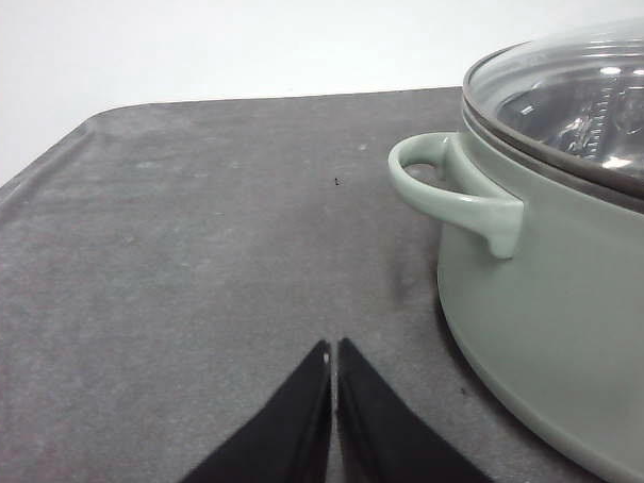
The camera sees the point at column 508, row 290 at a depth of 19.3cm.
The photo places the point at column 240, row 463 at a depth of 7.5cm.
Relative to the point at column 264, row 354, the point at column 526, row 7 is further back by 37.0cm.
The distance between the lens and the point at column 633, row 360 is 15.6cm.
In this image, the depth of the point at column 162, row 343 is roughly 30.8cm.
